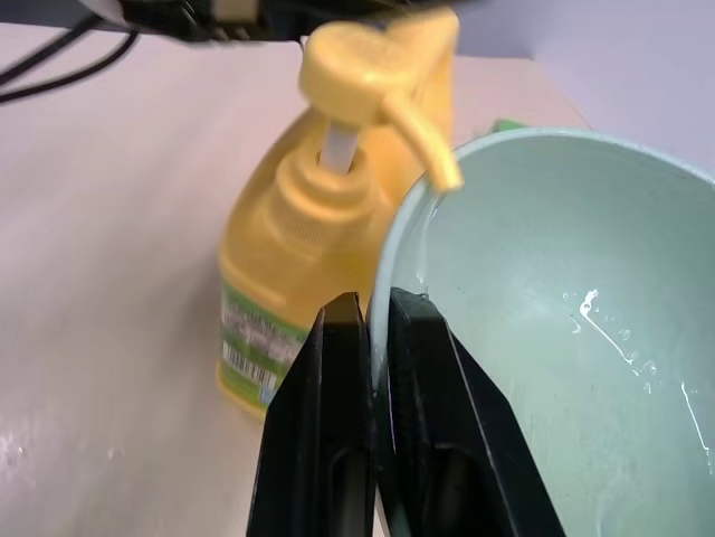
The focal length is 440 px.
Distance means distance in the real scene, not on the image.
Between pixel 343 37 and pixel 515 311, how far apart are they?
0.306 ft

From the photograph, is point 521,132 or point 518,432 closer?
point 518,432

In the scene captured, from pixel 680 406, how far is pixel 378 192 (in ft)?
0.379

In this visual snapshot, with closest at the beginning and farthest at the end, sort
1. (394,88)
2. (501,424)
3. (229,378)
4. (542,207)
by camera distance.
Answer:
(501,424)
(394,88)
(542,207)
(229,378)

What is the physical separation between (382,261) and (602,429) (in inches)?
3.74

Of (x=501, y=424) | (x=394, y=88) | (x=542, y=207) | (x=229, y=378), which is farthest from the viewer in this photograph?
(x=229, y=378)

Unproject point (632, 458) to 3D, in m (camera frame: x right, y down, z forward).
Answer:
(0.083, 0.056, 0.128)

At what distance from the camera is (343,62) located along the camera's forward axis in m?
0.085

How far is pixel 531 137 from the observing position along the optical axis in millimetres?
112

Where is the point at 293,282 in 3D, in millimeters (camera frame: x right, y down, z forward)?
(-19, 5, 140)

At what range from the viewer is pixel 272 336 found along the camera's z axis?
0.539ft

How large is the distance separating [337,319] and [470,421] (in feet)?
0.088

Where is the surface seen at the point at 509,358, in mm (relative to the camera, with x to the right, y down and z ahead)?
(48, 27, 133)

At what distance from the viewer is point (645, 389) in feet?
0.450

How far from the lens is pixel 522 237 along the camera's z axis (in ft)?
0.434

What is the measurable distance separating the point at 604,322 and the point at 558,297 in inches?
0.72

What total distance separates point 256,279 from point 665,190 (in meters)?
0.126

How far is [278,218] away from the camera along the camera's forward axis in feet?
0.418

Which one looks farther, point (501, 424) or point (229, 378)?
point (229, 378)

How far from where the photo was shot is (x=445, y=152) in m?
0.089

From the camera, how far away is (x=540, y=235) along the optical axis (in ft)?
0.438

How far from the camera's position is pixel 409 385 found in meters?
0.067

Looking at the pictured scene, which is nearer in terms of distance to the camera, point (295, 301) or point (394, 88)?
point (394, 88)
